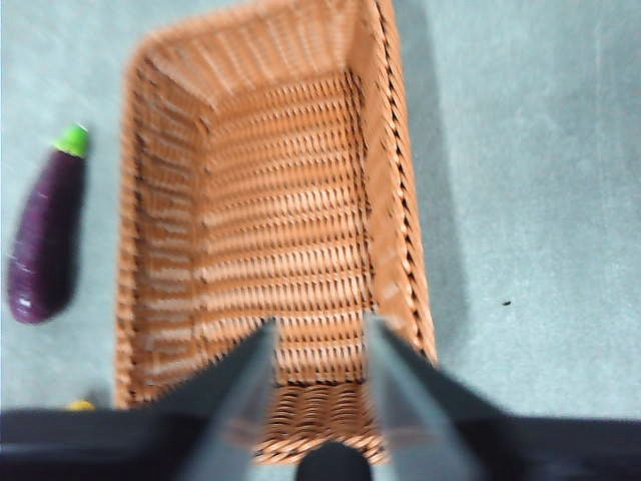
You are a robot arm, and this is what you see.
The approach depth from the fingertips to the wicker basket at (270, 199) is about 208 mm.
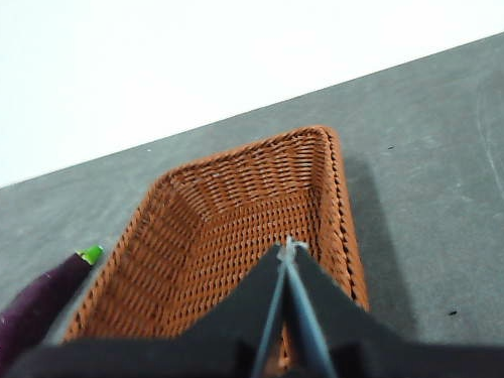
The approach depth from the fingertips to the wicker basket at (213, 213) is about 308 mm.
